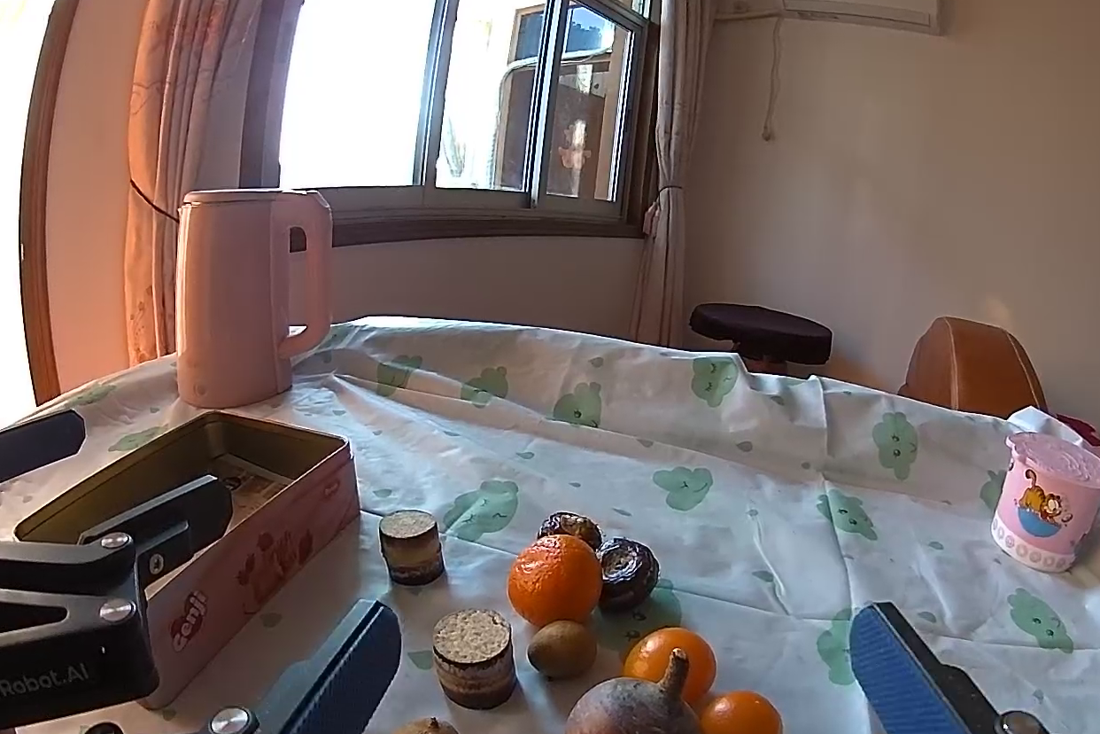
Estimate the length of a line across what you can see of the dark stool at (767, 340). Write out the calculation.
Real span ≈ 58.5 cm
Edge pixels: (690, 321), (829, 356)
Span in pixels = √((829 − 690)² + (356 − 321)²) = 143 px
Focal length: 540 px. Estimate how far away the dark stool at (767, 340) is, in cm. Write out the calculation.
Depth = focal length × real span ÷ span in pixels = 540 × 58.5 ÷ 143 = 220.9 cm
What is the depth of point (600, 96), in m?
1.976
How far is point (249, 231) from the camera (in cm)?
39.5
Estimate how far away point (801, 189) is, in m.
2.236
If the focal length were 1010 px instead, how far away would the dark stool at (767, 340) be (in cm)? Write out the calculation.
Depth = focal length × real span ÷ span in pixels = 1010 × 58.5 ÷ 143 = 413.2 cm
